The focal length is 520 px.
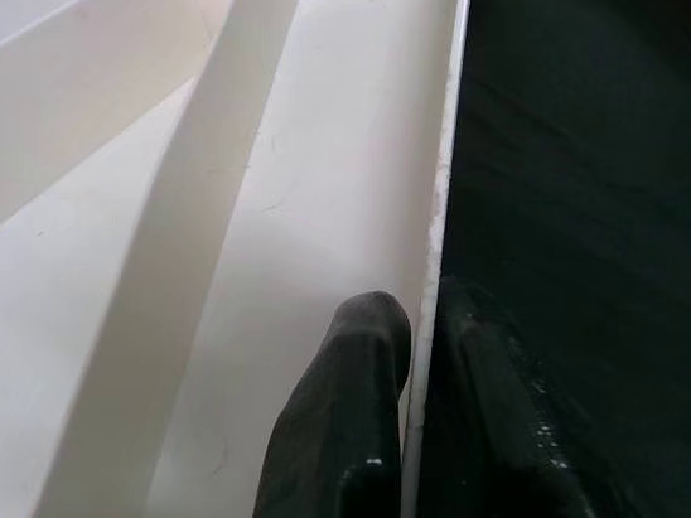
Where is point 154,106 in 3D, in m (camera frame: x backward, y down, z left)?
(-0.217, -0.064, 0.080)

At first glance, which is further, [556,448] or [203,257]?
[203,257]

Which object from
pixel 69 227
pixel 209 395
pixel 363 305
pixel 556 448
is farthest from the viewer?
pixel 69 227

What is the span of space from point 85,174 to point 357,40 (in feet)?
0.408

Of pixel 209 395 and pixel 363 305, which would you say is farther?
pixel 209 395

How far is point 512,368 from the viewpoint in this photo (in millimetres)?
65

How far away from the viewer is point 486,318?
7.4 cm

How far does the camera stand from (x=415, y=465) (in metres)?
0.074

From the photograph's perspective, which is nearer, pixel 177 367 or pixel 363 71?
pixel 177 367

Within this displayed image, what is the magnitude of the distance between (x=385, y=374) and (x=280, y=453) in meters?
0.017

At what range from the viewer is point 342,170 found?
17.6 cm

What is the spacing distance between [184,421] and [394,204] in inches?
3.48

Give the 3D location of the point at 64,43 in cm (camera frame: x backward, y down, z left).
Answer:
(-18.5, -7.7, 10.1)

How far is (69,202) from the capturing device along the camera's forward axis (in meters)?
0.199

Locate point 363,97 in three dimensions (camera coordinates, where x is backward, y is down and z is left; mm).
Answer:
(-196, -62, -7)

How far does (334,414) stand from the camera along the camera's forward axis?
2.43 inches

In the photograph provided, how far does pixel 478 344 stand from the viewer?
7.0 centimetres

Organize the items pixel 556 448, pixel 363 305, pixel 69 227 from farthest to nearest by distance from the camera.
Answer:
pixel 69 227, pixel 363 305, pixel 556 448

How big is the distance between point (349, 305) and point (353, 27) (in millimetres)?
178

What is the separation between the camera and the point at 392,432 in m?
0.062

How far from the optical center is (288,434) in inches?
2.52

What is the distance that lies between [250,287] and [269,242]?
0.67 inches

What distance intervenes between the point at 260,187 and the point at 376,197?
42 millimetres
